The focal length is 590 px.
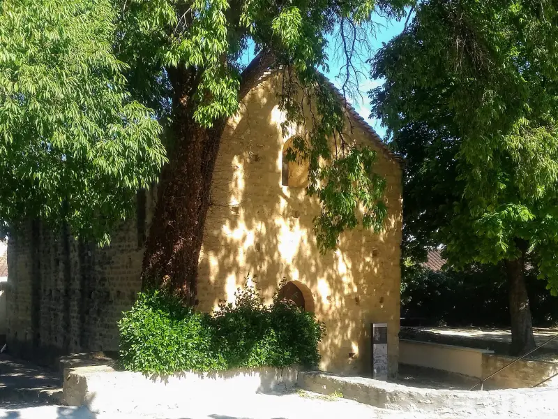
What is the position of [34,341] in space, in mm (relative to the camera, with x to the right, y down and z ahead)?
(-7360, 3979, 17891)

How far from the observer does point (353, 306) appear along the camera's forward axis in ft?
45.3

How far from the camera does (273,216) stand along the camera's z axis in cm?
1271

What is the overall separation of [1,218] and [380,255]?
27.4 feet

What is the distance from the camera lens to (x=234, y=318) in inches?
410

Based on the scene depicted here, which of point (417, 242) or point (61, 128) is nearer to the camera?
point (61, 128)

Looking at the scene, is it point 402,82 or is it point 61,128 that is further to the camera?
point 402,82

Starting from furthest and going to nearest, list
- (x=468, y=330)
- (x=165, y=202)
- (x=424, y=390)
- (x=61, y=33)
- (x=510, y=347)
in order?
(x=468, y=330)
(x=510, y=347)
(x=165, y=202)
(x=424, y=390)
(x=61, y=33)

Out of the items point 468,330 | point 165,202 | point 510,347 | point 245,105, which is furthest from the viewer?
point 468,330

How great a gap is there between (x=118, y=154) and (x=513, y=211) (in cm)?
727

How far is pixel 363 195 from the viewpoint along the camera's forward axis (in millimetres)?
9773

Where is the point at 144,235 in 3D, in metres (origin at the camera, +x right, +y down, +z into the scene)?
(-2.73, 0.53, 12.09)

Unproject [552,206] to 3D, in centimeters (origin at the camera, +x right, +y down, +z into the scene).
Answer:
(514, -6, 1119)

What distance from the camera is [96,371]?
918cm

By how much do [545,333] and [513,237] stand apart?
1001cm

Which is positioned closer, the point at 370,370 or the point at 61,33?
the point at 61,33

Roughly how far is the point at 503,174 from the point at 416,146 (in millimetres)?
4020

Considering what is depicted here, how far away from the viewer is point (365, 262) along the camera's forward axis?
14.1m

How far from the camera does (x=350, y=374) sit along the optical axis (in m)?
13.4

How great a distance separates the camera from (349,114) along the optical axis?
45.0 feet

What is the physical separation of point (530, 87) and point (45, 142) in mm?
8432

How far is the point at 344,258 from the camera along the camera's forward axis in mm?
13781

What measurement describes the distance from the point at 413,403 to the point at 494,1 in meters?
7.55
